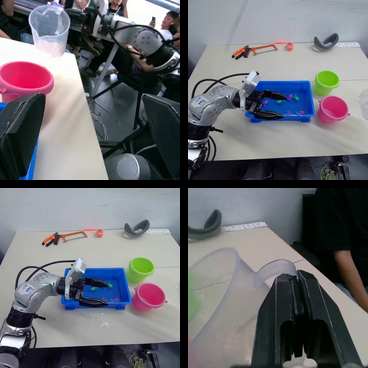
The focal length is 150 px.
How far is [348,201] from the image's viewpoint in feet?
2.022

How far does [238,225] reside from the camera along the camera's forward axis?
728 millimetres

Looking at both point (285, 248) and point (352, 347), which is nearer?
point (352, 347)

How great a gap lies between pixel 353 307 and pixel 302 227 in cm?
69.7

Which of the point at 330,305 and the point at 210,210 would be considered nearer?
the point at 330,305

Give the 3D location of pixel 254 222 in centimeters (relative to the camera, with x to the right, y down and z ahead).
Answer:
(-12.1, -29.6, 77.6)

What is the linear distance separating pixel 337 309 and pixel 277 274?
0.040 m

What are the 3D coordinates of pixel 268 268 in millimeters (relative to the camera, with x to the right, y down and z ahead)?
(-6, -6, 94)

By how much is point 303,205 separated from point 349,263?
436 millimetres

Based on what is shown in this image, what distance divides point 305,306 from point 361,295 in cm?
66.7

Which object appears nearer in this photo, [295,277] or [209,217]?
[295,277]

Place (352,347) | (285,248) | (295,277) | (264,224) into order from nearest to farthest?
(352,347), (295,277), (285,248), (264,224)

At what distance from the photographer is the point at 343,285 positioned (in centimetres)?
70.3

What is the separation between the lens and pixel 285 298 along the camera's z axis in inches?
2.52

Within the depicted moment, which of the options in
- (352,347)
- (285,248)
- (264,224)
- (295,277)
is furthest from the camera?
(264,224)

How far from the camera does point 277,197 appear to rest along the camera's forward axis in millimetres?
766

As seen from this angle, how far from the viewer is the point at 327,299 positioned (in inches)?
2.52

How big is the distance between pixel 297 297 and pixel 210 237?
0.618 m

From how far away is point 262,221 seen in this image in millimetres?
793

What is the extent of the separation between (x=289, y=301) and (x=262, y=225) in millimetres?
753

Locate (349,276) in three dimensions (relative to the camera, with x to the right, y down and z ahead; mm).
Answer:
(322, -6, 640)

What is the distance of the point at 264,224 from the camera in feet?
2.543

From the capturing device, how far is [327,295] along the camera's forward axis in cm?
6.6
